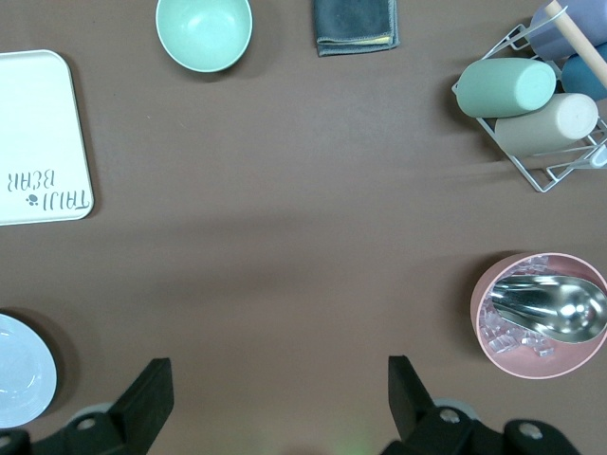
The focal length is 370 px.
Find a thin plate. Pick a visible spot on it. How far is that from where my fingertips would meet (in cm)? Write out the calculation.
Where the fingertips would meet: at (281, 362), depth ≈ 16.4 cm
Thin plate: at (45, 180), depth ≈ 60.7 cm
Forward = object depth - fingertip depth = 60.7 - 16.4 = 44.3 cm
Right of the fingertips ≈ -42.5 cm
Down from the fingertips ≈ -14.1 cm
Total distance = sqrt(forward^2 + right^2 + down^2) = sqrt(44.3^2 + (-42.5)^2 + (-14.1)^2) = 63.0 cm
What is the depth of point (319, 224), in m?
0.608
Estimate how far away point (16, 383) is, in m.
0.667
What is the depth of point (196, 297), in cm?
63.7
